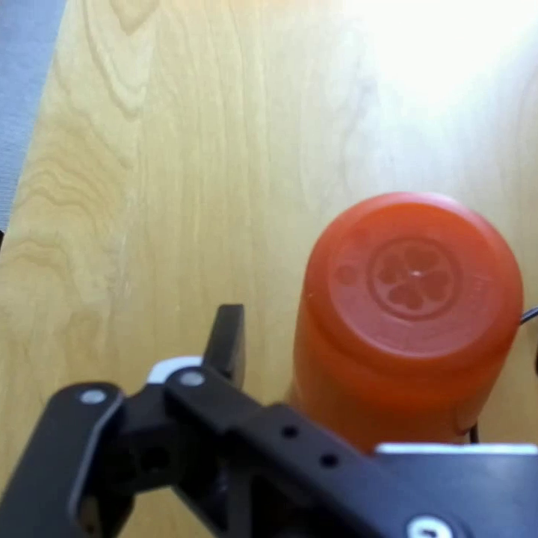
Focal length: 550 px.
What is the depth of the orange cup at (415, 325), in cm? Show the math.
True size ≈ 5.3 cm
Edges: (299, 303), (510, 344)
Size in the image = √((510 - 299)² + (344 - 303)²) = 215 px
Depth = focal length · true size / size in the image = 550 · 5.3 / 215 = 13.6 cm
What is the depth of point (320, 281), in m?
0.139
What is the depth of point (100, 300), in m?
0.274
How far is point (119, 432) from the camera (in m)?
0.104
